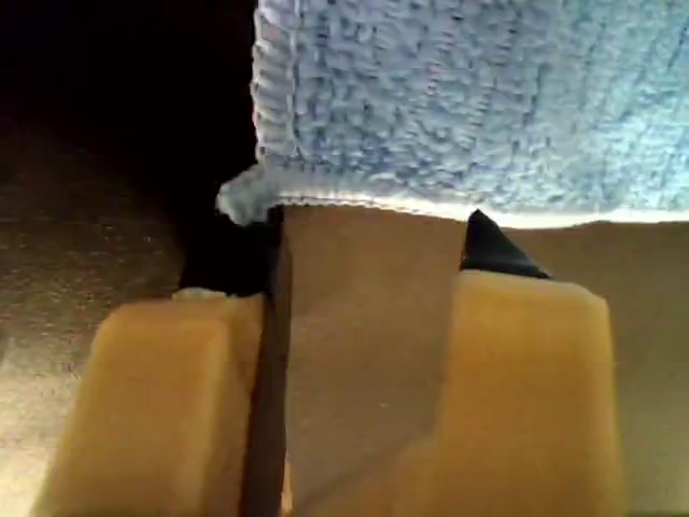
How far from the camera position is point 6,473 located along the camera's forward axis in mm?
168
